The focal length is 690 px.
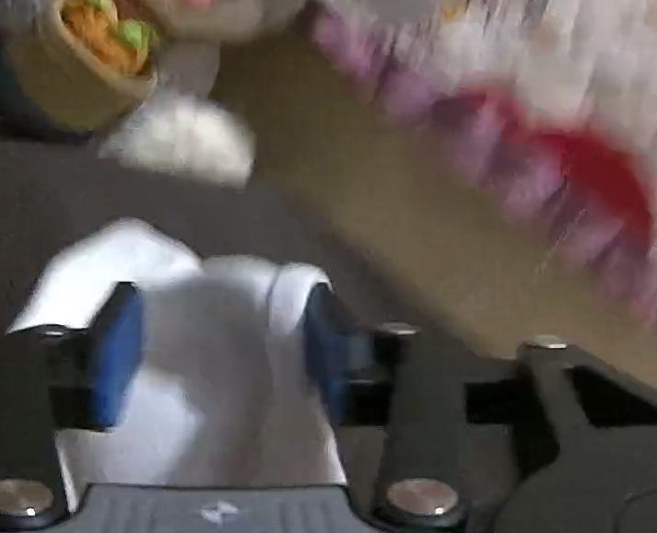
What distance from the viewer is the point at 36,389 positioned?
83 mm

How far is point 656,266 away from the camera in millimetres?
466

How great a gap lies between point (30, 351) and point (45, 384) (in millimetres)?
11

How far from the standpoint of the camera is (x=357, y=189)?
22.57 inches

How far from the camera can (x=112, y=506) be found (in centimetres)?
6.3

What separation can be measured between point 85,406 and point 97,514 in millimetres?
34

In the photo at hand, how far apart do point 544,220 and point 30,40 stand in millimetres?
403

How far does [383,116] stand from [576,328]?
22.9cm

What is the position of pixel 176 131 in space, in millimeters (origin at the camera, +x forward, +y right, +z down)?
(497, -112, -100)

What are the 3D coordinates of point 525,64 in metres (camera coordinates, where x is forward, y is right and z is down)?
(0.496, 0.154, -0.147)

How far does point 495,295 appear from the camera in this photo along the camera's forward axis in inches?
21.02

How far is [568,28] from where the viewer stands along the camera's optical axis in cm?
48.1

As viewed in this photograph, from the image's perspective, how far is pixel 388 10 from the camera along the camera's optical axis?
0.52 m

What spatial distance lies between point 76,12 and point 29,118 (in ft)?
0.30

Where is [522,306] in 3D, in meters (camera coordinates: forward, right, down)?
(0.525, 0.152, 0.034)

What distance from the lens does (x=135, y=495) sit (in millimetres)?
65

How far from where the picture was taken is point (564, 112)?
487mm

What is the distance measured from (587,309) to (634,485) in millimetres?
459
